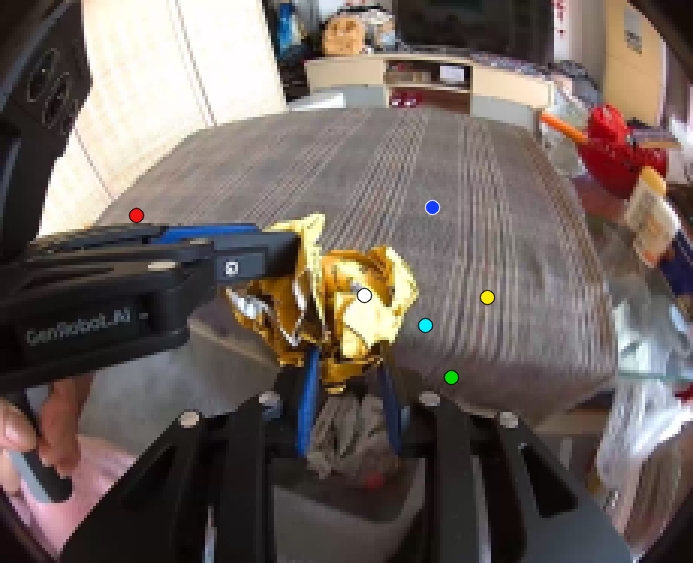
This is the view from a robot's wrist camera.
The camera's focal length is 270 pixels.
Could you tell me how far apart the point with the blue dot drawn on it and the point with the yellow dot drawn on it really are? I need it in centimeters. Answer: 12.5
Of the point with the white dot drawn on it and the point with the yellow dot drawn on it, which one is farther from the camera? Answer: point with the yellow dot drawn on it
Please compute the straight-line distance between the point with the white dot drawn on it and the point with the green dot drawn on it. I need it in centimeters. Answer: 10.9
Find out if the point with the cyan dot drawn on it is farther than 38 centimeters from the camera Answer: No.
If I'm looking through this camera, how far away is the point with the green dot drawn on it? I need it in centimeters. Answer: 16.6
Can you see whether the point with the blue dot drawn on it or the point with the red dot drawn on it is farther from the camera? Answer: point with the red dot drawn on it
